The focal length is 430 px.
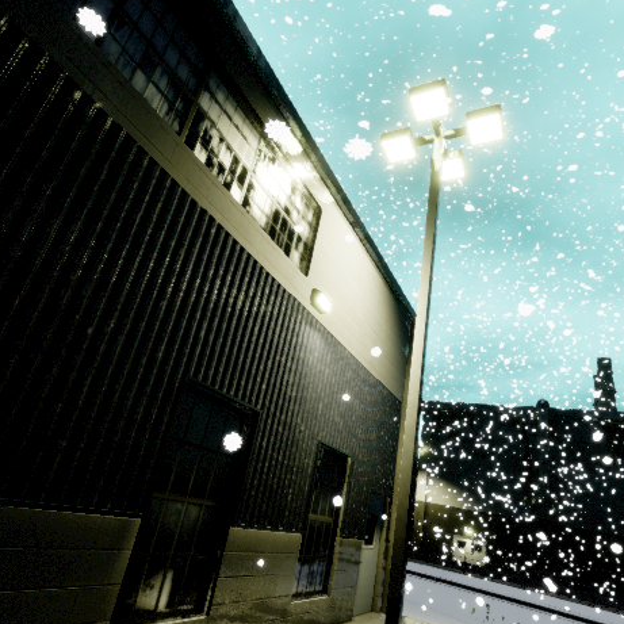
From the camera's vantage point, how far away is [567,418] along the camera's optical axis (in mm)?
42830

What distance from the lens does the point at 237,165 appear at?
622 cm

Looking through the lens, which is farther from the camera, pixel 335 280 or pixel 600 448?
pixel 600 448

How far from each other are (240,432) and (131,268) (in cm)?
278

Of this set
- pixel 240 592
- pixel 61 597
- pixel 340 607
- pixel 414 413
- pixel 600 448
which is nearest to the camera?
pixel 61 597

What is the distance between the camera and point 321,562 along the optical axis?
25.8 ft

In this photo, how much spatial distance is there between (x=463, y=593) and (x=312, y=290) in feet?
66.9

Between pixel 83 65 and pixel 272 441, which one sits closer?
pixel 83 65

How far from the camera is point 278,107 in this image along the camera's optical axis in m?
6.92

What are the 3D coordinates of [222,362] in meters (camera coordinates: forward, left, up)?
(5.53, 1.14, -0.65)

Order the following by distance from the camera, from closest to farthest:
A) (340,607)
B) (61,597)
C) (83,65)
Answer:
(61,597), (83,65), (340,607)

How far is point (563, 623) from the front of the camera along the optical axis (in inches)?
685

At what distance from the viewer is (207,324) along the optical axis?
5.32m

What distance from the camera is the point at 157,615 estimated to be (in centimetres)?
463

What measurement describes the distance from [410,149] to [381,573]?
9.77 meters

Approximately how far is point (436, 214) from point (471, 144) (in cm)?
208

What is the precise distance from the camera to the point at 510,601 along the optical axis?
2042cm

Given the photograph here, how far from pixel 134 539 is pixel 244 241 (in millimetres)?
3791

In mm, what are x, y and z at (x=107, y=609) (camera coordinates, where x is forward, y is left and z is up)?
(3964, 1906, -2782)

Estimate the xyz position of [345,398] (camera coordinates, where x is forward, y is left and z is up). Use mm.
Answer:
(7604, -601, -1536)

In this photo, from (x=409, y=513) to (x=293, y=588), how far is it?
230cm

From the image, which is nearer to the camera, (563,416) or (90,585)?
(90,585)

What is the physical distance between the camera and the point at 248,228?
6130mm
